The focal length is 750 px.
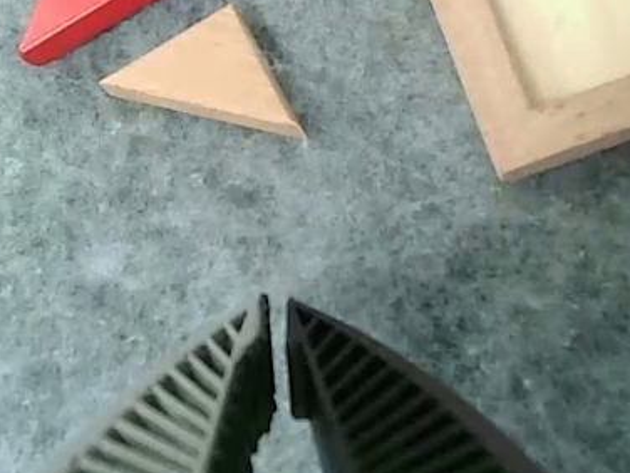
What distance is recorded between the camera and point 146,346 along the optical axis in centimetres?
16.4

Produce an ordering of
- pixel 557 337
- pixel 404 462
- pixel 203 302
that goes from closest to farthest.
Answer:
pixel 404 462 → pixel 557 337 → pixel 203 302

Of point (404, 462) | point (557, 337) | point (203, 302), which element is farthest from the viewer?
point (203, 302)

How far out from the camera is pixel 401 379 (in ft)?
0.336

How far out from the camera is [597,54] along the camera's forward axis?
144mm

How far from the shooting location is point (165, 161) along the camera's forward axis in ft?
0.558

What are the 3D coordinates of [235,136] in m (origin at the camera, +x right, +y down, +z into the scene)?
(-0.017, -0.022, 0.166)

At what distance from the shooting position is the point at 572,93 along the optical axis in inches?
5.59

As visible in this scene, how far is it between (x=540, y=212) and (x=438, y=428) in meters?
0.065

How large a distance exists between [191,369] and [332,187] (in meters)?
0.061

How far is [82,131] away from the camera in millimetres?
178

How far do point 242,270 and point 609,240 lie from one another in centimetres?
7.3

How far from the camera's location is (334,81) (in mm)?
161

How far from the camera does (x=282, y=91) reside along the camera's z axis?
0.538ft

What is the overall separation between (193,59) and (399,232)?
0.193 feet

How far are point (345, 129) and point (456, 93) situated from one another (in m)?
0.024

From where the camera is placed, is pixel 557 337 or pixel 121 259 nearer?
pixel 557 337

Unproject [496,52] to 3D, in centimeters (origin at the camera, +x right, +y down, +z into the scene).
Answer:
(3.5, -3.6, 14.5)

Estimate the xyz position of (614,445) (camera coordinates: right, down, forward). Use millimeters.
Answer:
(53, 37, 134)

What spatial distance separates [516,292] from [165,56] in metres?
0.090

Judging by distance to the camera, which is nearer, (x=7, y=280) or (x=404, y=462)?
(x=404, y=462)

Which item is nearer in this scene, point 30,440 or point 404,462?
point 404,462

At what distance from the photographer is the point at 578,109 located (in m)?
0.138
